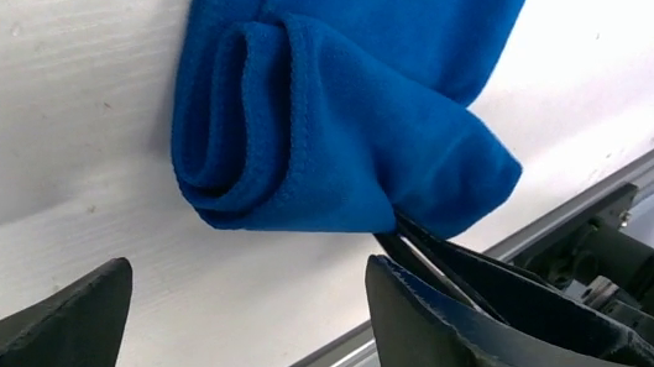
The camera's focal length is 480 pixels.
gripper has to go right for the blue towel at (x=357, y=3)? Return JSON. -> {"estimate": true}
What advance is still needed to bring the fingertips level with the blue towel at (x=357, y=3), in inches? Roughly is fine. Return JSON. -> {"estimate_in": 4}
